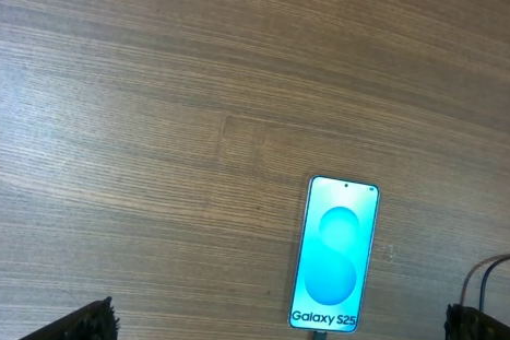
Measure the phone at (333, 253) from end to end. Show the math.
Physical span ≈ 14.6 cm
Endpoints: (322, 331), (345, 180)
Span in the image = sqrt((345 - 322)^2 + (331 - 180)^2) = 153 px
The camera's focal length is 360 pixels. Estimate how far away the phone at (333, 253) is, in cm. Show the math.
Distance from the camera = focal length * physical span / span in the image = 360 * 14.6 / 153 = 34.4 cm
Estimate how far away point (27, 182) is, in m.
0.29
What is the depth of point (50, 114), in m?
0.29
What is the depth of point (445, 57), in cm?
36.6
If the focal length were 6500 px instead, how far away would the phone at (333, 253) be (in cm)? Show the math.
Distance from the camera = focal length * physical span / span in the image = 6500 * 14.6 / 153 = 620.3 cm
